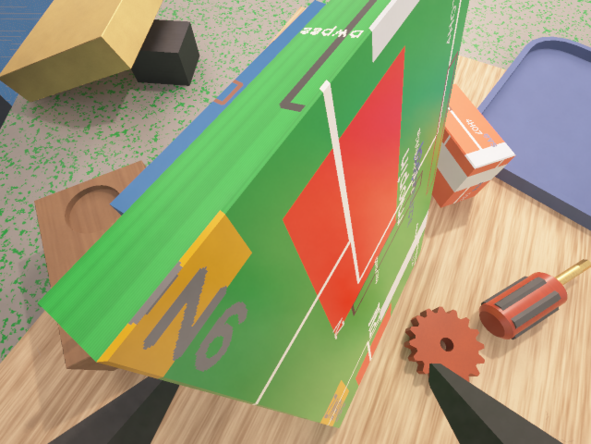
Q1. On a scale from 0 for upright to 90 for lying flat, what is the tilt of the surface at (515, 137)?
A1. 90°

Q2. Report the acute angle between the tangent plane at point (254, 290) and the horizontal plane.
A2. 74°

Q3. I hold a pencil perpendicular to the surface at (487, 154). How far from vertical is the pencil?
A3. 0°

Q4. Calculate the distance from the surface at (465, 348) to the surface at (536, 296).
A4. 0.054 m

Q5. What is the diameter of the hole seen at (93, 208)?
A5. 0.034 m

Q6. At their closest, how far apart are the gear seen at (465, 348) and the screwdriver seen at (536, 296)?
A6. 0.009 m

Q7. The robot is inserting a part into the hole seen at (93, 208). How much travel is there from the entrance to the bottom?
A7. 0.004 m

